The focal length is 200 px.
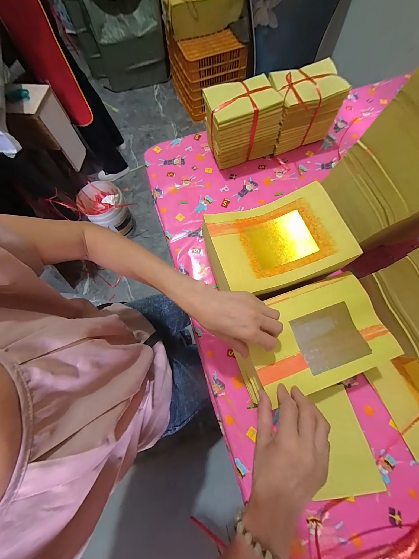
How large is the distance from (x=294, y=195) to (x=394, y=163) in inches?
5.90

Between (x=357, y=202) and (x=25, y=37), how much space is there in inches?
63.17

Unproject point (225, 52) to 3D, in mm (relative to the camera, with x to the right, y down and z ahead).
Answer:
(96, -1355, 1218)

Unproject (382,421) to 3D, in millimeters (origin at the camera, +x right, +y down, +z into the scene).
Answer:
(316, 260, 375)

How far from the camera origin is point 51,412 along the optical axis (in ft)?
0.621

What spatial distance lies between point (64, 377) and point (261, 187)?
0.562 meters

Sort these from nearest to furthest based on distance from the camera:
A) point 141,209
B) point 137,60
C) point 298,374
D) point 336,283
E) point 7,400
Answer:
point 7,400 < point 298,374 < point 336,283 < point 141,209 < point 137,60

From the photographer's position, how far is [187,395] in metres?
0.521

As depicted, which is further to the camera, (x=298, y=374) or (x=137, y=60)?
(x=137, y=60)

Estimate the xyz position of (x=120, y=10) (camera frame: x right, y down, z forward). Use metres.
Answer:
(-0.620, -1.865, 1.419)

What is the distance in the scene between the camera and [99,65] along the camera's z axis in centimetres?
178.5

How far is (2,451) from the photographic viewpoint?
14.1 centimetres

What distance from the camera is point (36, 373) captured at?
18.5 centimetres

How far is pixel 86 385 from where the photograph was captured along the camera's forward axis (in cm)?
23.9

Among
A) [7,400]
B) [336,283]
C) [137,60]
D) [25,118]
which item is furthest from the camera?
[137,60]

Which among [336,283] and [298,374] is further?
[336,283]

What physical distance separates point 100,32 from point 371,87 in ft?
6.504

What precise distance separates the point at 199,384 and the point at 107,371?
1.095 ft

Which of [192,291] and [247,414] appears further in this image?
[247,414]

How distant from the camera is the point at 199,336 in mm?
434

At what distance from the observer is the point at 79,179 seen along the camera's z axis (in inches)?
52.29

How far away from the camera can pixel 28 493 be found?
15.3cm

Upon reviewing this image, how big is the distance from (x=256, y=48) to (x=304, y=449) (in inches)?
53.51
